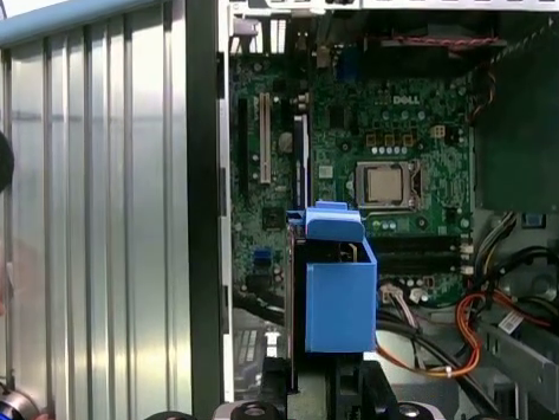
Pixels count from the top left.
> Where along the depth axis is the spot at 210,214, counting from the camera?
About 12 inches.
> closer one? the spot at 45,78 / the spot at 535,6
the spot at 535,6
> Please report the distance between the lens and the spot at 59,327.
Looks like 19 inches.
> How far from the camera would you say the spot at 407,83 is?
Around 18 inches.
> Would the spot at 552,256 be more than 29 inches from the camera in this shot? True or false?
False
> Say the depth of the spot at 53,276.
About 19 inches from the camera.
